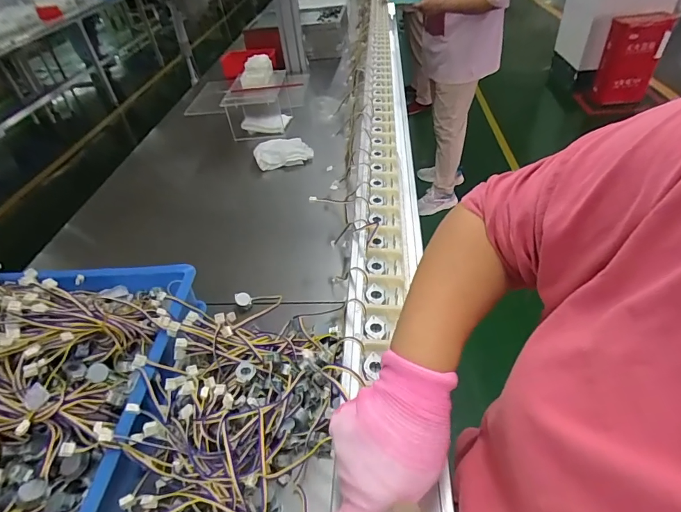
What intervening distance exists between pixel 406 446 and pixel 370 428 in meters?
0.027

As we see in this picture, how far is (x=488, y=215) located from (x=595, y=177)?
0.323ft

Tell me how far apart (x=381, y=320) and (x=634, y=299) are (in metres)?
0.283

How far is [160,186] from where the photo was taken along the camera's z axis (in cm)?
166.8

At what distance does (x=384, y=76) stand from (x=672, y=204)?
37.79 inches

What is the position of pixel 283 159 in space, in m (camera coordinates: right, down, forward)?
(-0.150, -0.251, 1.046)

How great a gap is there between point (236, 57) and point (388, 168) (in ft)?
3.416

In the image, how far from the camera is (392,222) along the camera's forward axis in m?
0.604

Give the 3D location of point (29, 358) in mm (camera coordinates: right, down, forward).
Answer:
(-357, 118, 461)

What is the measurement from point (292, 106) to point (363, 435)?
1.218 meters

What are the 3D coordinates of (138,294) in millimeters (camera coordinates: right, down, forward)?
(-323, 62, 641)

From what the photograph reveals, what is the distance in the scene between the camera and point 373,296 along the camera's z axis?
49.7cm

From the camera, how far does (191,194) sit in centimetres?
174.6

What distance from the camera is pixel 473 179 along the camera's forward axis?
248.1 centimetres

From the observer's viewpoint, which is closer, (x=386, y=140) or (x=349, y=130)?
(x=386, y=140)

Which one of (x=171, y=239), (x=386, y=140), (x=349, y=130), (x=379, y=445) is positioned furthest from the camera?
(x=171, y=239)

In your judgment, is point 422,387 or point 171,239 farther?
point 171,239

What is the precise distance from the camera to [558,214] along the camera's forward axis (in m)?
0.266

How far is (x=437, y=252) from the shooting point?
358mm

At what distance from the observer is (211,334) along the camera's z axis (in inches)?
21.42

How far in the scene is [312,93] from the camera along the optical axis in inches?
53.90

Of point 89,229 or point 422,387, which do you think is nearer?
point 422,387

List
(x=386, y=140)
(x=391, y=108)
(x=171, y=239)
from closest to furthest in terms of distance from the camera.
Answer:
(x=386, y=140)
(x=391, y=108)
(x=171, y=239)
